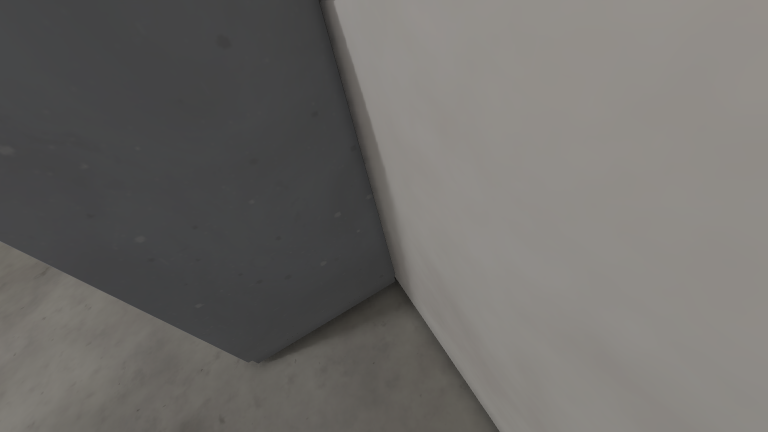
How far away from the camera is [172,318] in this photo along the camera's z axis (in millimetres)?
546

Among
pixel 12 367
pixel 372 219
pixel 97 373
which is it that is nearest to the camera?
pixel 372 219

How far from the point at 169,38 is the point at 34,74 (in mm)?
119

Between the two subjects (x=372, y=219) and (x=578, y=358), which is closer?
(x=578, y=358)

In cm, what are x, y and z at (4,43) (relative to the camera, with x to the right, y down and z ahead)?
(-32.6, -14.8, 25.5)

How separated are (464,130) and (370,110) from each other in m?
0.192

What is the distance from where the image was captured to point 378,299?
0.867 m

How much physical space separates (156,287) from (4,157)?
0.843 feet

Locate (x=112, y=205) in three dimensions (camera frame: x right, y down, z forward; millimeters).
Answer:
(-344, -13, 377)

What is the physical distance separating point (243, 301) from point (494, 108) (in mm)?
610

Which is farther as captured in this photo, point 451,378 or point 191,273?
point 451,378

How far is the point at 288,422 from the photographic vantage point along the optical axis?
70.8cm

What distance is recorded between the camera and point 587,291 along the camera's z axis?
18.7 cm

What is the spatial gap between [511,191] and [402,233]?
351 millimetres

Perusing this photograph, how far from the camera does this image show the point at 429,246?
0.439m

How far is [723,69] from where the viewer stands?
8.9 centimetres

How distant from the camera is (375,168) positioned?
49.7 centimetres

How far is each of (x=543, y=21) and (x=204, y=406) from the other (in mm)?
1003

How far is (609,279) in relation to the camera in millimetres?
166

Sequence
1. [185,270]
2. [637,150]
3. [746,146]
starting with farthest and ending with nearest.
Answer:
1. [185,270]
2. [637,150]
3. [746,146]

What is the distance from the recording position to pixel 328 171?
1.670ft

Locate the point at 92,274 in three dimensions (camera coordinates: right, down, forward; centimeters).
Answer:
(-41.3, 8.3, 42.0)

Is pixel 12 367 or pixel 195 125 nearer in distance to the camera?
pixel 195 125
